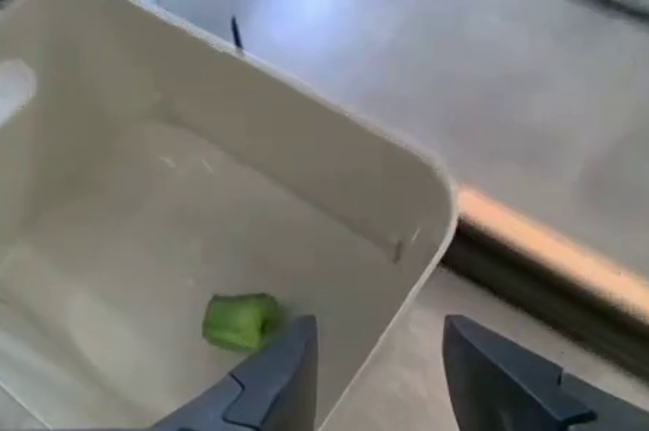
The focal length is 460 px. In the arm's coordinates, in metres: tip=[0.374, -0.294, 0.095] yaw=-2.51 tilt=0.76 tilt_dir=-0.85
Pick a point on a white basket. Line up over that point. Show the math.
White basket: pixel (124, 179)
Where the gripper would land: (390, 385)
Error right in the picture ≈ -0.133 m
Error up in the picture ≈ 0.103 m
Picture right, in the arm's axes = (cos(yaw), sin(yaw)) = (cos(-2.51), sin(-2.51)) = (-0.807, -0.590)
Picture up, in the arm's axes = (-sin(yaw), cos(yaw)) = (0.590, -0.807)
Move = error right · picture right + error up · picture up = -0.133 · (-0.807, -0.590) + 0.103 · (0.590, -0.807) = (0.168, -0.005) m
Target = tip + move = (0.374, -0.294) + (0.168, -0.005) = (0.542, -0.299) m
Length of the move = √(0.168² + (-0.005)²) = 0.168 m
Lined up before the move (within 0.02 m)? 0.168 ≥ 0.02, so no
